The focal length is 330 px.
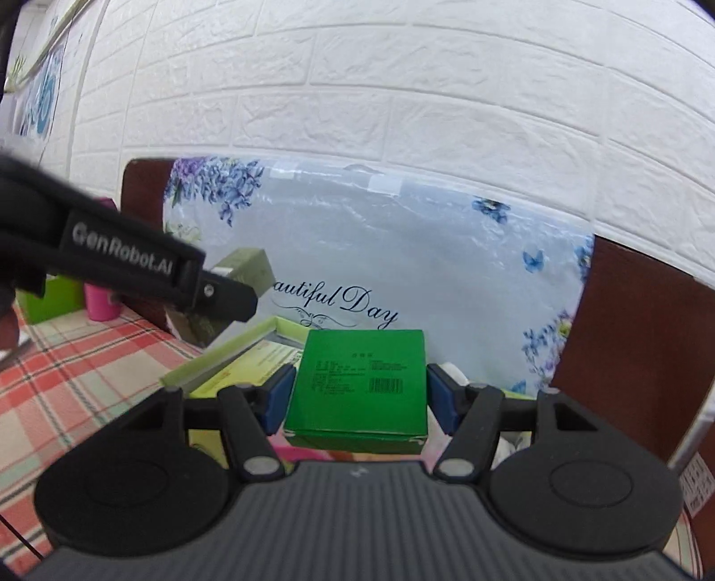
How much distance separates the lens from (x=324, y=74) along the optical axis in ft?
0.95

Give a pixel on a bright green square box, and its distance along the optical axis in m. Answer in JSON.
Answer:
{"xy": [358, 385], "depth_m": 0.127}

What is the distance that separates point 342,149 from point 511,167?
15.9 cm

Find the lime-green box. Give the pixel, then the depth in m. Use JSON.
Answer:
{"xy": [233, 353], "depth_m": 0.285}

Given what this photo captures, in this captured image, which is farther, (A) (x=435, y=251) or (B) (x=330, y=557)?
(A) (x=435, y=251)

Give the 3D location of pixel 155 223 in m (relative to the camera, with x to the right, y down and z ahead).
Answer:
(-0.288, -0.097, 0.400)

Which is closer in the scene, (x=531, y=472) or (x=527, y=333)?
(x=531, y=472)

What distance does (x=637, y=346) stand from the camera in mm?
216

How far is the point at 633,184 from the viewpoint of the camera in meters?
0.21

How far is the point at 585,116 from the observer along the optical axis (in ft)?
0.69

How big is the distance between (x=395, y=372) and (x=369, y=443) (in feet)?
0.10

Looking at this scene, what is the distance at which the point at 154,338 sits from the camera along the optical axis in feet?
1.34

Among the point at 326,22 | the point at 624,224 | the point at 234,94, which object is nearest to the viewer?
the point at 624,224

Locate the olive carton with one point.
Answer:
(248, 268)

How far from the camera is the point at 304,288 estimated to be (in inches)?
12.83

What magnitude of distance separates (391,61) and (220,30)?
262 millimetres

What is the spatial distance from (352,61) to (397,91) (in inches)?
2.39

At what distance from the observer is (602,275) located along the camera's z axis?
0.22 metres

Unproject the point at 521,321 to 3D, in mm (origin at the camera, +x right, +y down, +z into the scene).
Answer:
(136, 25, 255)

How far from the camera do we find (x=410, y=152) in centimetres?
28.0
